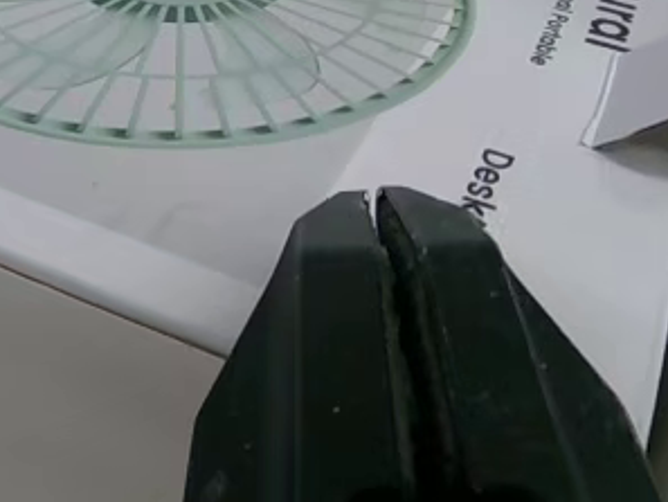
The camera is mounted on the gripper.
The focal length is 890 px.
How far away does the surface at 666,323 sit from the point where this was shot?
0.116 m, roughly.
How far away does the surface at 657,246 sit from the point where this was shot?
0.123 m, roughly.
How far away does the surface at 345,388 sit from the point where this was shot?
0.064 m, roughly.
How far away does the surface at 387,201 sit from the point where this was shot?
0.099 m, roughly.
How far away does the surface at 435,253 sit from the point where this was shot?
0.076 m, roughly.
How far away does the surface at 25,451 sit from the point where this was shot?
0.136 m, roughly.
